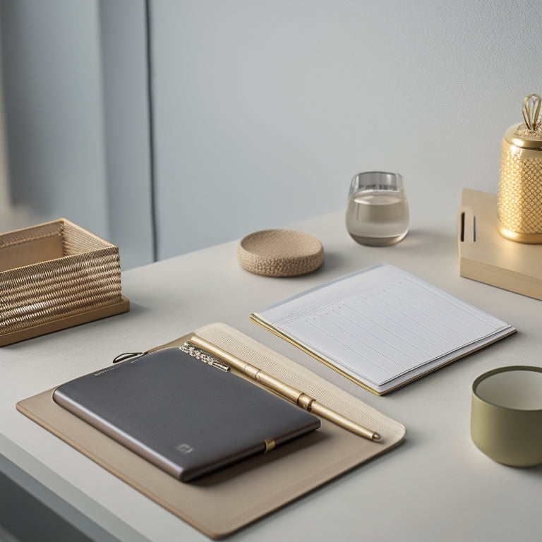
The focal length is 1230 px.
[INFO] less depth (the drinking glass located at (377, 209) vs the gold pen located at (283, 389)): the gold pen
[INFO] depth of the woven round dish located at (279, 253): 128.4 cm
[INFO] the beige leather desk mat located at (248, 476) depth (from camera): 91.8 cm
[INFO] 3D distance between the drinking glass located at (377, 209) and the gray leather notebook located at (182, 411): 42.4 cm
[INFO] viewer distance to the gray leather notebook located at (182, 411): 97.0 cm
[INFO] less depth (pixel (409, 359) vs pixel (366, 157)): pixel (409, 359)
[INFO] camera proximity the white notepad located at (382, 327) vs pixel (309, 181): the white notepad located at (382, 327)
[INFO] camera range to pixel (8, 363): 106.5 cm
